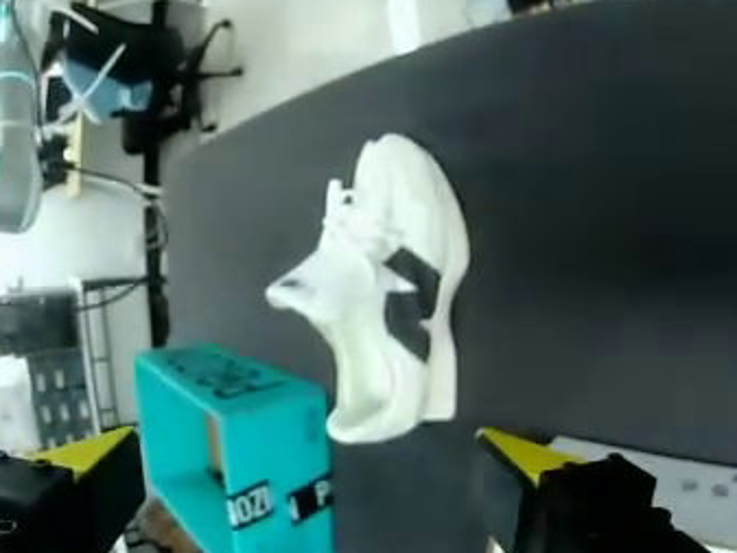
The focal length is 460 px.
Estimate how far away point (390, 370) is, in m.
0.393
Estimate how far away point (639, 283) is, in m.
0.283
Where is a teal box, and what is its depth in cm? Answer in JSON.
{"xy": [232, 431], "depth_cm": 51.0}
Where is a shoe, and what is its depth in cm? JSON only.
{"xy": [383, 272], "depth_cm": 40.0}
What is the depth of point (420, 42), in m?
1.329
